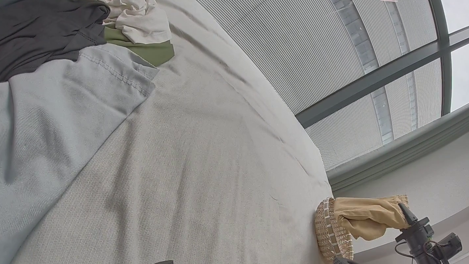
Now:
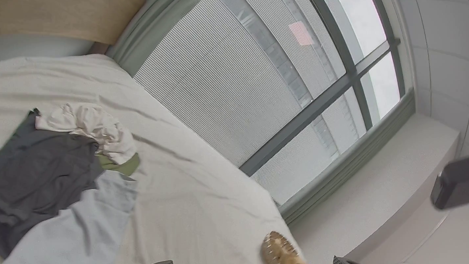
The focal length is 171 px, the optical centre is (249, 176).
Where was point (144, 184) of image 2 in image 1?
[172, 82]
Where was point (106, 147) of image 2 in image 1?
[121, 18]
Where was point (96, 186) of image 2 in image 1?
[75, 57]
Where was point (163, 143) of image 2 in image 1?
[212, 50]
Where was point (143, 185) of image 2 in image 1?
[169, 83]
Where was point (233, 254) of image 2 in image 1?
[283, 219]
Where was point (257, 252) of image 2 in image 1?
[308, 222]
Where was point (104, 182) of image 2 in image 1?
[94, 54]
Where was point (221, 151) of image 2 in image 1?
[279, 92]
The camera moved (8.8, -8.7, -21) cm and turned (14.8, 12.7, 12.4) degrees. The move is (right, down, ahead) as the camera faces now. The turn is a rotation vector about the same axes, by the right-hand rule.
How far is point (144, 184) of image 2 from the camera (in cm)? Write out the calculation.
Match in image 1: (172, 82)
Lens distortion: too large to triangulate
Depth ≈ 49.1 cm
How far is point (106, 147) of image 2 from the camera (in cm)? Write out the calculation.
Match in image 1: (121, 18)
Lens distortion: too large to triangulate
Depth ≈ 39.0 cm
